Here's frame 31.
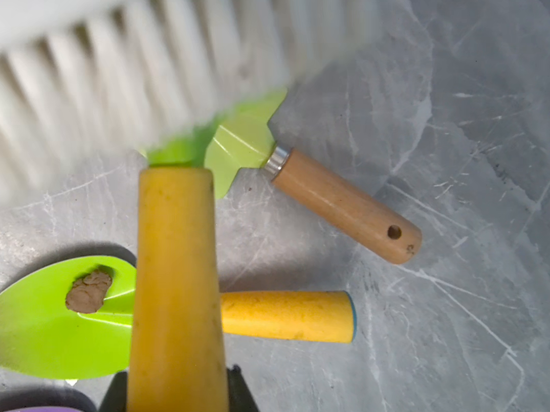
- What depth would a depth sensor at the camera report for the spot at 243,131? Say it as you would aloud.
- Nineteen centimetres
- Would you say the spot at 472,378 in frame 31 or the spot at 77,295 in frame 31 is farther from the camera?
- The spot at 472,378 in frame 31
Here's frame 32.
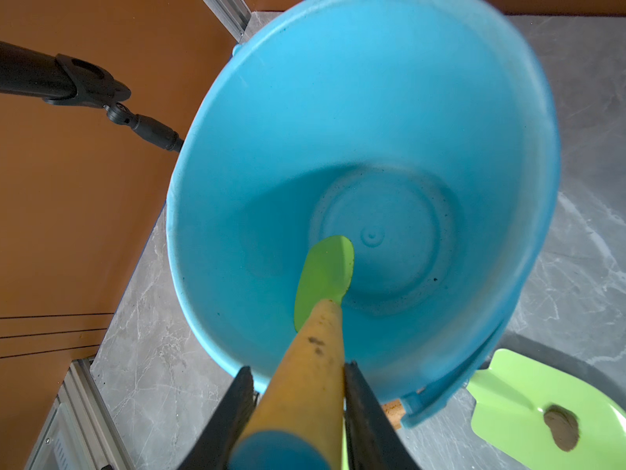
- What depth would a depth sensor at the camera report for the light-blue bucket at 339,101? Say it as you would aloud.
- Twenty centimetres
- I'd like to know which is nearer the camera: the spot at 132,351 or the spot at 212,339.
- The spot at 212,339
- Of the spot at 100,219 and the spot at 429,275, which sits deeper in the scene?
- The spot at 100,219
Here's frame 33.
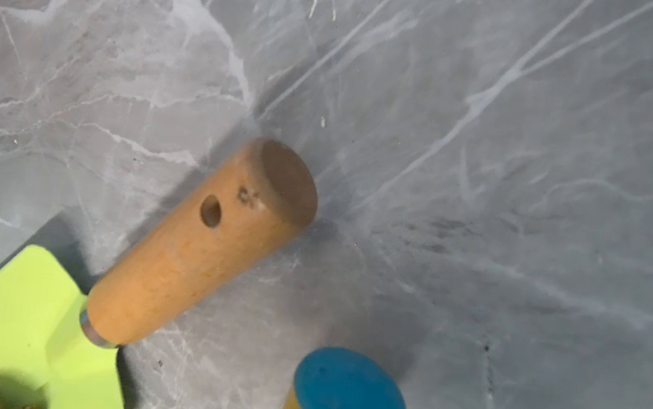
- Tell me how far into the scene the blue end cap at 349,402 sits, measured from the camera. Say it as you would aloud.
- Nine centimetres
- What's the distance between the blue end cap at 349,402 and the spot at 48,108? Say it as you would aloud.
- Fifteen centimetres
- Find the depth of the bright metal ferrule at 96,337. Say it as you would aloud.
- Thirteen centimetres
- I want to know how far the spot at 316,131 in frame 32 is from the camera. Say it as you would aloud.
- Twenty-two centimetres
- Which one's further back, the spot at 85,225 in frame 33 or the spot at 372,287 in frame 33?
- The spot at 85,225 in frame 33
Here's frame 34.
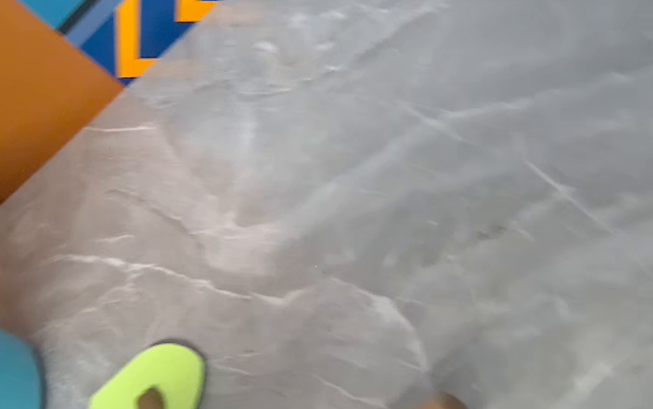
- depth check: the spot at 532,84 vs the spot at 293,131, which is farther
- The spot at 293,131
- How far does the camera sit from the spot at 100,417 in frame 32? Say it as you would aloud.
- Forty-five centimetres
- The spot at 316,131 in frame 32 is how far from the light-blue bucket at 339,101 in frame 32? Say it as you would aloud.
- Three centimetres
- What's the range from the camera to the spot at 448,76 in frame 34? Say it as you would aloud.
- Thirty-three centimetres
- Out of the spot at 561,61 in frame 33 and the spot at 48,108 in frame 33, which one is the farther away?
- The spot at 48,108 in frame 33
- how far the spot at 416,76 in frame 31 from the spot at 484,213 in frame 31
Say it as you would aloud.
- Ten centimetres
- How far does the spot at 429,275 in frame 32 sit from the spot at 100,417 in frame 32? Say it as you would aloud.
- Fifty-nine centimetres
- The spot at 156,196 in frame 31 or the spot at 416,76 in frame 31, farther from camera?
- The spot at 416,76 in frame 31
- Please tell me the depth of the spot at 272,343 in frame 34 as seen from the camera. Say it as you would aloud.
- Thirty-two centimetres
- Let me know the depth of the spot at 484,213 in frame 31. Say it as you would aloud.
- Twenty-six centimetres
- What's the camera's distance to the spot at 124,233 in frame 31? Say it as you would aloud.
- Nineteen centimetres
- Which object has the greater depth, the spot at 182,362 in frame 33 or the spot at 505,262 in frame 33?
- The spot at 182,362 in frame 33
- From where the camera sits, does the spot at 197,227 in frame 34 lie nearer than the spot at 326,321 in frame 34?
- No
